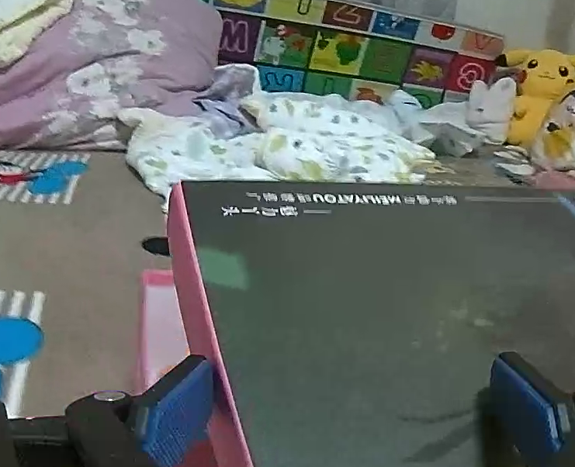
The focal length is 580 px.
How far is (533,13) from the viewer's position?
1.98 metres

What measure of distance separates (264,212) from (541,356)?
0.11 metres

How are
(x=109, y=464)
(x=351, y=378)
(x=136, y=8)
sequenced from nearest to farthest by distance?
(x=109, y=464) < (x=351, y=378) < (x=136, y=8)

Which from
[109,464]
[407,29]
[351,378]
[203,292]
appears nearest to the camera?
[109,464]

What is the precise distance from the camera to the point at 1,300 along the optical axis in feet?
1.92

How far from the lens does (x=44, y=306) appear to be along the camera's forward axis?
1.936ft

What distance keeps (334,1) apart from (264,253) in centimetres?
173.0

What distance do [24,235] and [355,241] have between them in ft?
2.23

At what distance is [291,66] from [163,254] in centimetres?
124.0

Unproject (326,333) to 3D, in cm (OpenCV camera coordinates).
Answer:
(1.1, 2.8, 16.4)

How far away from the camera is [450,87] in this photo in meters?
2.00

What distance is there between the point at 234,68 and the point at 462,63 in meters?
0.96

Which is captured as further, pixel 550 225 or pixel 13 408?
pixel 13 408

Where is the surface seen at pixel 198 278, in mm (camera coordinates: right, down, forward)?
(-28, 14, 180)

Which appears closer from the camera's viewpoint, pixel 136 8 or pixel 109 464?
pixel 109 464

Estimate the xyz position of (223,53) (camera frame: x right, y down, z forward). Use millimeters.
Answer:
(-210, -569, 1781)

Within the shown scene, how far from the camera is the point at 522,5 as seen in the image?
1957 mm

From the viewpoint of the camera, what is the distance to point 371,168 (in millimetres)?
1001

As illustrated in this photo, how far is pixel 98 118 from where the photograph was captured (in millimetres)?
1168

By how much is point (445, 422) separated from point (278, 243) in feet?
0.28

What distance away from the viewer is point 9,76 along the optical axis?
111.8 cm

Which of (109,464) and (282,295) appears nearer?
(109,464)

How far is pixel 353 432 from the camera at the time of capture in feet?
0.44
